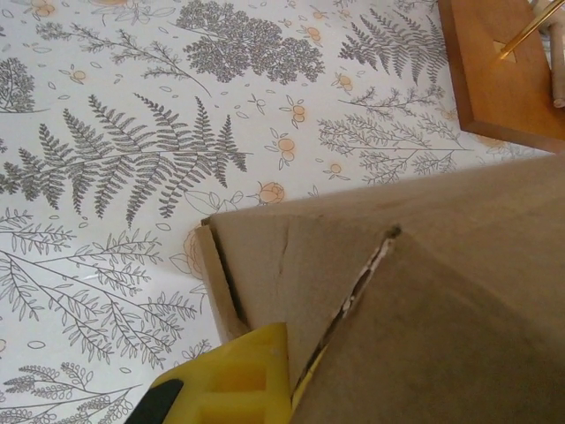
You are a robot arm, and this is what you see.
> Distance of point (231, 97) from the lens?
Roughly 27.1 cm from the viewpoint.
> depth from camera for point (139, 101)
About 24.9 cm from the camera.
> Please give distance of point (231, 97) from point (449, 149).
Just about 20.0 cm.
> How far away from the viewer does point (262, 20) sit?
It's 31.2 cm away.
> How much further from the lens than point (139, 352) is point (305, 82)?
Point (305, 82) is farther by 10.7 cm.
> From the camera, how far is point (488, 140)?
The depth is 33.2 cm.
